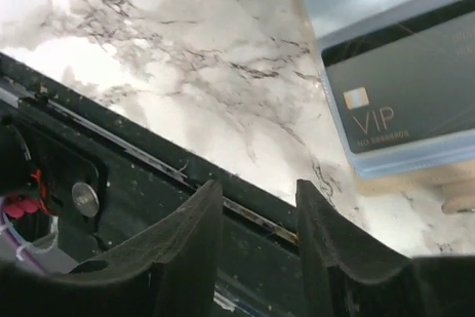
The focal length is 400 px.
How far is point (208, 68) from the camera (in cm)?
24.3
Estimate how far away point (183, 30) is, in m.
0.244
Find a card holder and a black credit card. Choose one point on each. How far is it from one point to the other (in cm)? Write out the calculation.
Card holder: at (434, 33), depth ≈ 17.6 cm
Black credit card: at (452, 69), depth ≈ 17.4 cm
Difference across the image ≈ 1.8 cm
Depth difference = 17.6 - 17.4 = 0.2 cm
Total distance = sqrt(difference across the image^2 + depth difference^2) = sqrt(1.8^2 + 0.2^2) = 1.8 cm
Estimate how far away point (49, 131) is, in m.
0.325
